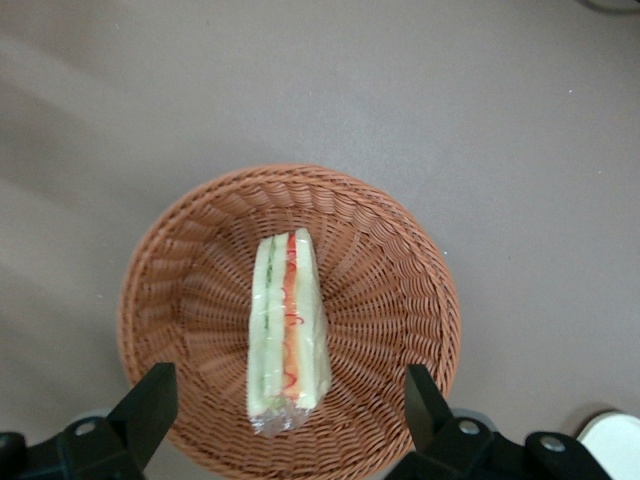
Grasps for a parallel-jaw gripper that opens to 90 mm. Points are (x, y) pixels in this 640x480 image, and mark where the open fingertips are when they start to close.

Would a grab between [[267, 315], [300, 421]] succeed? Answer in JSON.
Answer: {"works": false, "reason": "slips"}

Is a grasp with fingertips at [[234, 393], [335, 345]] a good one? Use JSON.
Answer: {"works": true}

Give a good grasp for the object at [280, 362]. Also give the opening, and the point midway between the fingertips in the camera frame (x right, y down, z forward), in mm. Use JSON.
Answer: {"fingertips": [[236, 370], [334, 364]], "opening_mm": 72, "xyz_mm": [-28, 89, 281]}

